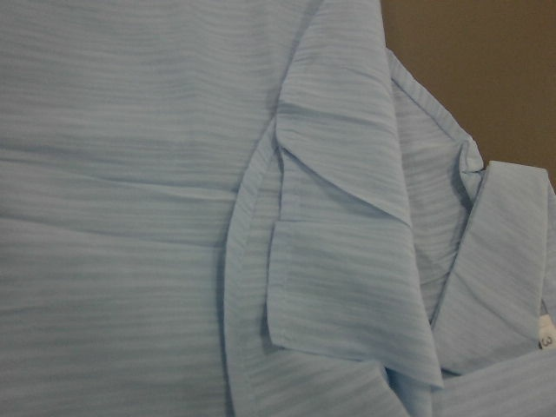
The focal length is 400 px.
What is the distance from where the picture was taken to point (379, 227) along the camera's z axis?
0.643ft

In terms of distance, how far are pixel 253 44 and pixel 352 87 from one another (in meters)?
0.059

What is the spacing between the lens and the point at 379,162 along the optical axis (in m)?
0.207

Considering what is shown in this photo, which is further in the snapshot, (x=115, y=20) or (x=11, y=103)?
(x=115, y=20)

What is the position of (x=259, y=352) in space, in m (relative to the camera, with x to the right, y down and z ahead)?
(-0.008, 0.059, 0.163)

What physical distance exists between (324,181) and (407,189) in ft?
0.156

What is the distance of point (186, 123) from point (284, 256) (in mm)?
79

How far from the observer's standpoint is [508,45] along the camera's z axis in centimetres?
27.4

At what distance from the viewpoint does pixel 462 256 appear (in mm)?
205

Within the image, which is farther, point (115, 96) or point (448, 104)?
point (448, 104)

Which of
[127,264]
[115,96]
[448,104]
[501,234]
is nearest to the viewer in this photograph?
[127,264]

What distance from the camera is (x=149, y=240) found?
168 millimetres

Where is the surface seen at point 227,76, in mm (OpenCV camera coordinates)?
(-27, -67, 207)

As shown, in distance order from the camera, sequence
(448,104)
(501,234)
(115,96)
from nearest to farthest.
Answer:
1. (115,96)
2. (501,234)
3. (448,104)

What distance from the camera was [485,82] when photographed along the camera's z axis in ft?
0.841

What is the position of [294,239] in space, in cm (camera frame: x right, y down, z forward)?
(0.7, 1.5, 18.5)

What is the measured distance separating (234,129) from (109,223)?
0.241ft

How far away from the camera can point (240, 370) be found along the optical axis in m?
0.159

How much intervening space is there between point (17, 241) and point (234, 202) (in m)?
0.087

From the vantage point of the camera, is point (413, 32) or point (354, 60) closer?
point (354, 60)

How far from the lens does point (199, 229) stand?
175 millimetres

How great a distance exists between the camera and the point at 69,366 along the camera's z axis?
5.62 inches

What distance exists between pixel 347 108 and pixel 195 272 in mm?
119
